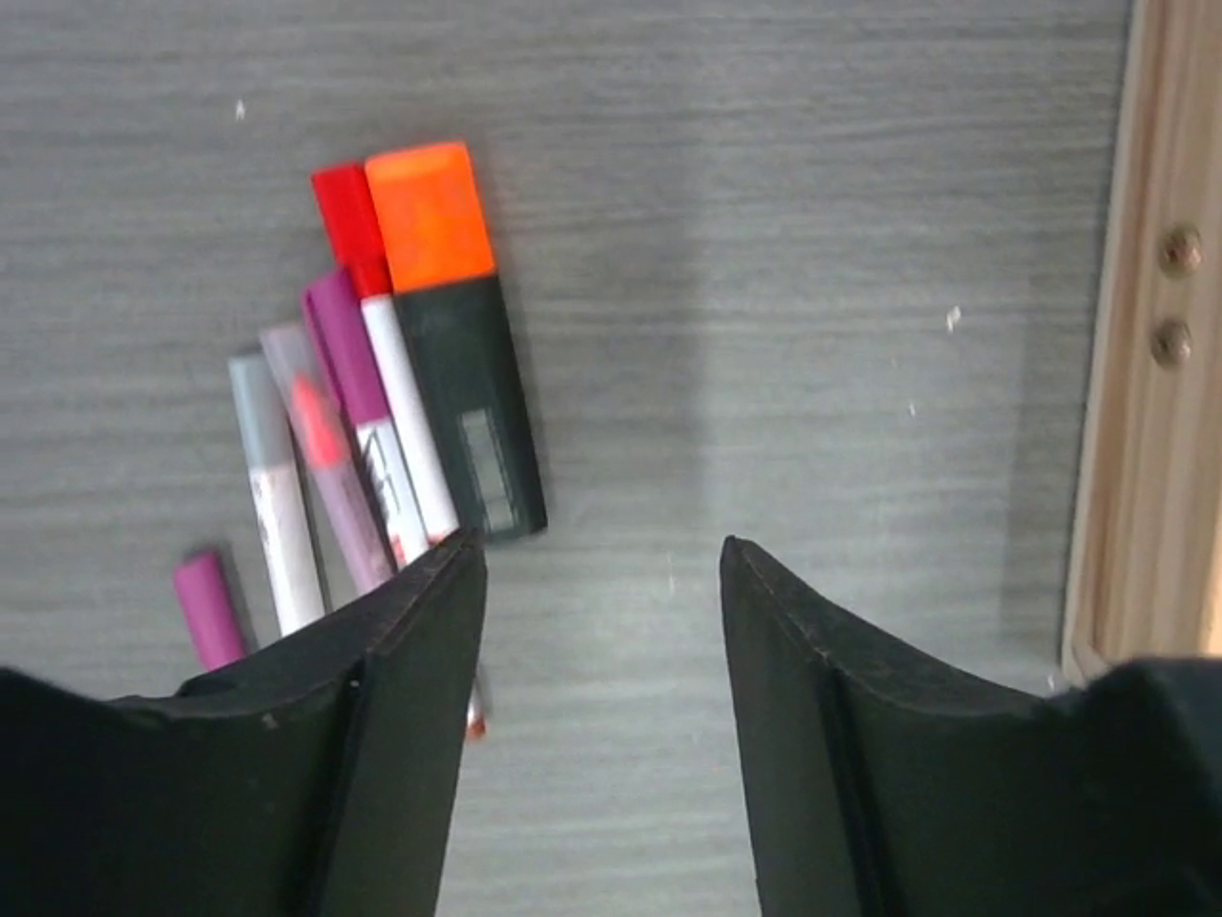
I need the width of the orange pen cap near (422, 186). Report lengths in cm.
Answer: 2.5 cm
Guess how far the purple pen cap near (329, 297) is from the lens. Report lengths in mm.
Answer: 194 mm
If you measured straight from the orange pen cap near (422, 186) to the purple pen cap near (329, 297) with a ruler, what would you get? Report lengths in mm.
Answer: 38 mm
